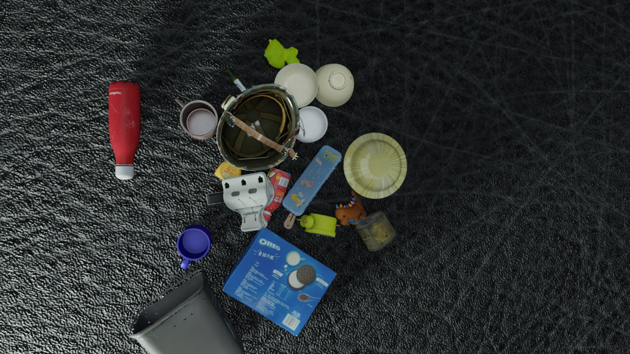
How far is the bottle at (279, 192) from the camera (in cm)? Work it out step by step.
Edge pixels: (281, 170), (266, 221)
True size ≈ 13.9 cm
Apparent size = √((281 − 266)² + (221 − 170)²) = 53 px
Focal length ≈ 450 px
Depth = focal length × true size ÷ apparent size = 450 × 13.9 ÷ 53 = 118.0 cm
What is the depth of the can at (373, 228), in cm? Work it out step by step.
Edge pixels: (366, 216), (386, 246)
True size ≈ 9.5 cm
Apparent size = √((386 − 366)² + (246 − 216)²) = 36 px
Depth = focal length × true size ÷ apparent size = 450 × 9.5 ÷ 36 = 118.8 cm
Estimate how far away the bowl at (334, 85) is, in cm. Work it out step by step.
Edge pixels: (334, 63), (334, 107)
True size ≈ 11.7 cm
Apparent size = 107 − 63 = 44 px
Depth = focal length × true size ÷ apparent size = 450 × 11.7 ÷ 44 = 119.7 cm
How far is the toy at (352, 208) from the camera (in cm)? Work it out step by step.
Edge pixels: (338, 221), (361, 201)
True size ≈ 8.2 cm
Apparent size = √((361 − 338)² + (221 − 201)²) = 30 px
Depth = focal length × true size ÷ apparent size = 450 × 8.2 ÷ 30 = 123.0 cm
